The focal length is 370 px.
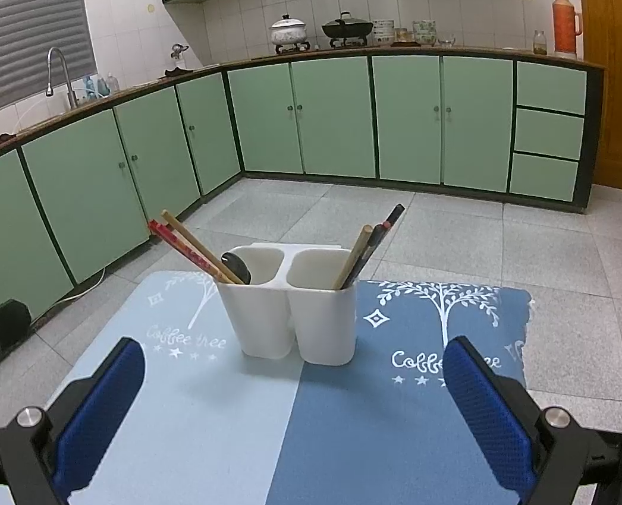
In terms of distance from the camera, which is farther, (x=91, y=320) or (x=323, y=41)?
(x=323, y=41)

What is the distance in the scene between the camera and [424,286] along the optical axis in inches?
20.16

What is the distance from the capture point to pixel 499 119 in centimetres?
151.3

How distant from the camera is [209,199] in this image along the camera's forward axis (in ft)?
7.16

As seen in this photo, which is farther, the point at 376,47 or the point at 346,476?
the point at 376,47

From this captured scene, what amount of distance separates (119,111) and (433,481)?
1.74 meters

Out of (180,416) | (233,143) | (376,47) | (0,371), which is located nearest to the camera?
(180,416)

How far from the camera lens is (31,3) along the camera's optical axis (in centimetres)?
119.8

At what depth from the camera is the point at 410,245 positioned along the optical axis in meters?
1.51

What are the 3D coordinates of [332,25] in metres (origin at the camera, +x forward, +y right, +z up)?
(1.769, 0.136, 1.273)

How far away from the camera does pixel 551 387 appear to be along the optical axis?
2.725 ft

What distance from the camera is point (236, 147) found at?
2.30 m

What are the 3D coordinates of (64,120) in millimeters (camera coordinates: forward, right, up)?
(1199, -1028, 547)

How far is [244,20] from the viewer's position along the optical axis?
90.36 inches

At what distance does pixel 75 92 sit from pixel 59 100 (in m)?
0.11

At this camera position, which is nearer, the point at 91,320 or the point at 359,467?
the point at 359,467

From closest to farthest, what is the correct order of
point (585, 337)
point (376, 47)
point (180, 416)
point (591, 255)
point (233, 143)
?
1. point (180, 416)
2. point (585, 337)
3. point (591, 255)
4. point (376, 47)
5. point (233, 143)

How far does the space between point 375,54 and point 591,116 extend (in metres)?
1.13

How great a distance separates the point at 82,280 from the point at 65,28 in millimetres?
1478

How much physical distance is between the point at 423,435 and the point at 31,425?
34.9 centimetres

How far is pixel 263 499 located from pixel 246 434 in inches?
3.11

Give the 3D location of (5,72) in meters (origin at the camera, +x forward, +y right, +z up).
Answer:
(1.219, -1.594, 0.937)

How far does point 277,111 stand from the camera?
204.6cm
